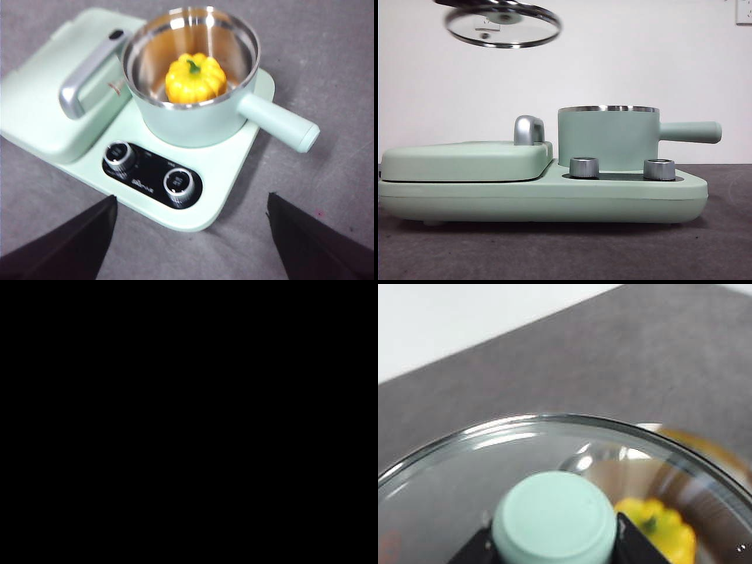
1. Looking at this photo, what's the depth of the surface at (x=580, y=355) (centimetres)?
74.8 cm
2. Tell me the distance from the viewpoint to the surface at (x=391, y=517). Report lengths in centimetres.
15.5 cm
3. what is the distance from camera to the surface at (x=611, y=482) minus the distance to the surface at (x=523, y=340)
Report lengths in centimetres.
-61.8 cm
